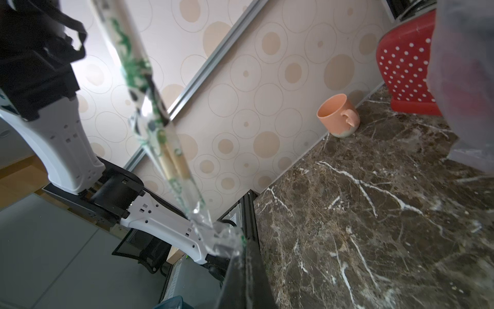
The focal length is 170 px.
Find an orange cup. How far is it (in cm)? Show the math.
Position in the image: (338, 117)
Endpoints: (327, 99), (351, 134)
Size in pixels = √((351 - 327)² + (134 - 99)²) = 42 px
Real size ≈ 12.1 cm
Distance from the camera = focal length · real size / size in pixels = 170 · 12.1 / 42 = 49.0 cm
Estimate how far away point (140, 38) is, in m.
0.50
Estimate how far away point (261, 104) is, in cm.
60.9
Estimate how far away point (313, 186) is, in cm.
49.5
